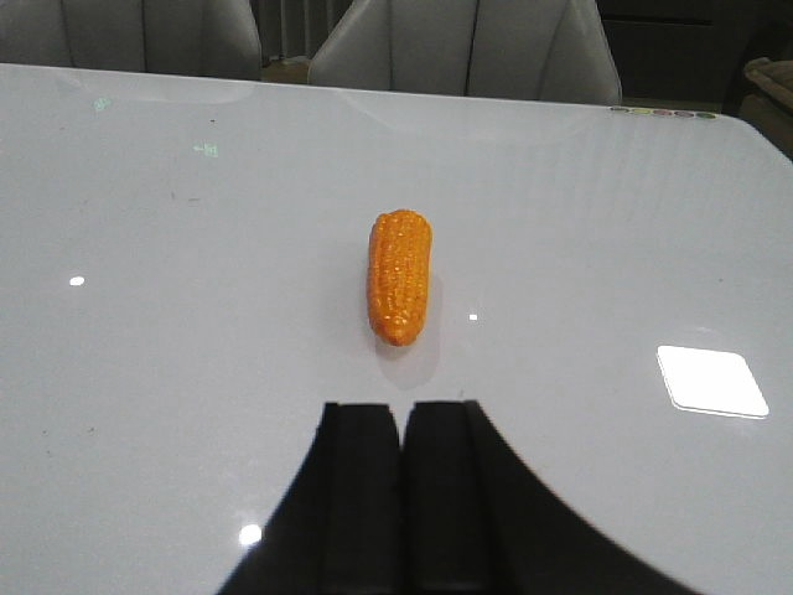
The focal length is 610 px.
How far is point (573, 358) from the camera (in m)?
0.390
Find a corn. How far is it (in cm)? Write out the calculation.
Pixel: (399, 274)
Edge pixels: (368, 276), (430, 279)
Apparent size = √((430 − 368)² + (279 − 276)²) = 62 px
Actual size ≈ 4.1 cm
Depth = focal length × actual size / apparent size = 610 × 4.1 / 62 = 40.3 cm
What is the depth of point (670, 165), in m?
0.687
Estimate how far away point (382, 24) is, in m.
0.993
